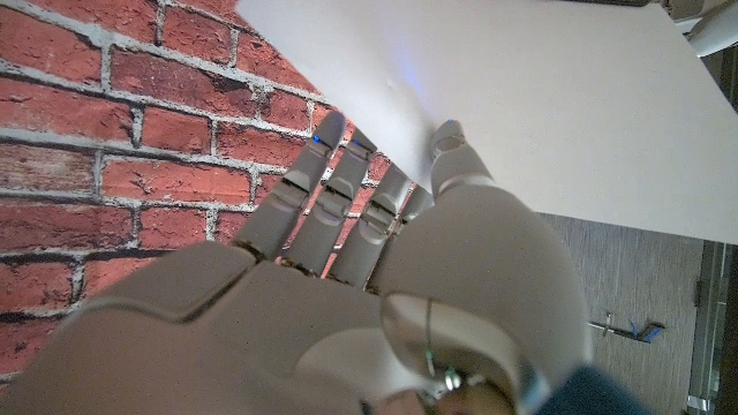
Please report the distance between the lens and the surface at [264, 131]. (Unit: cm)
I'd estimate 46 centimeters.
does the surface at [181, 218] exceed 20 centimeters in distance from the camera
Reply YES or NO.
YES
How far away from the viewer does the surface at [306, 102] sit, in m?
0.49 meters or so.
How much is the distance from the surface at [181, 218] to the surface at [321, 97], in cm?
About 31 centimeters apart.
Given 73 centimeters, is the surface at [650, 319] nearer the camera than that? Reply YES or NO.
NO
